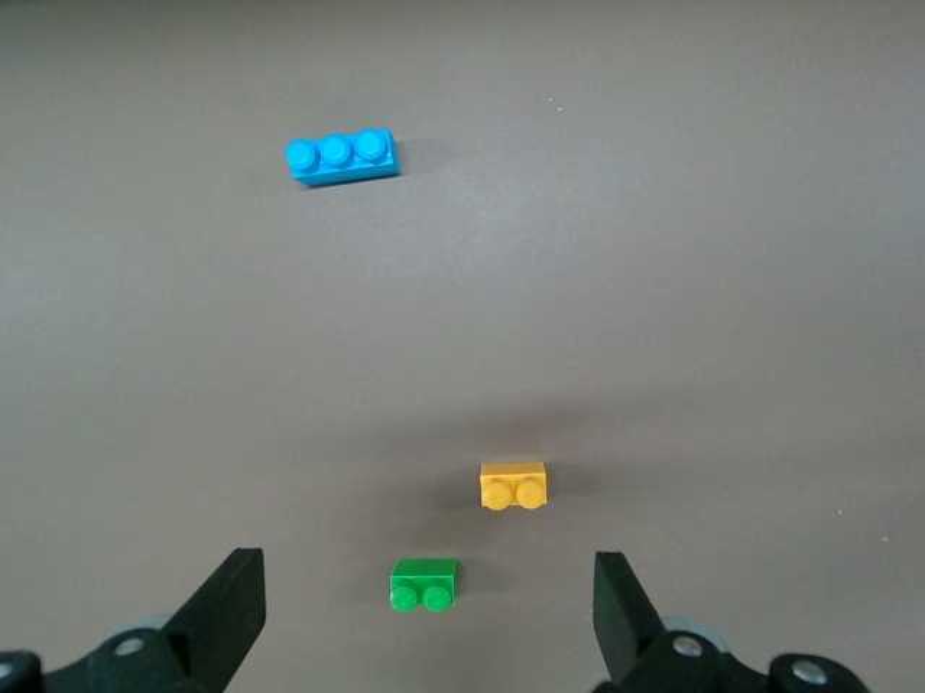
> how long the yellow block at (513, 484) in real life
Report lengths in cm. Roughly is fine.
Roughly 6 centimetres.
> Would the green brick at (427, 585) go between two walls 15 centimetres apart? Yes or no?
yes
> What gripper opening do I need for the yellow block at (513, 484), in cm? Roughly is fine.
I'd estimate 4 centimetres.
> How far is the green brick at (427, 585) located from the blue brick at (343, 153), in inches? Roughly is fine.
roughly 16 inches
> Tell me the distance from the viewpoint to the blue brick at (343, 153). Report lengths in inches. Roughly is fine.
Somewhere near 19 inches.
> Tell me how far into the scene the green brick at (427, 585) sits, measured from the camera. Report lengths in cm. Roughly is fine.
It's 54 centimetres away.
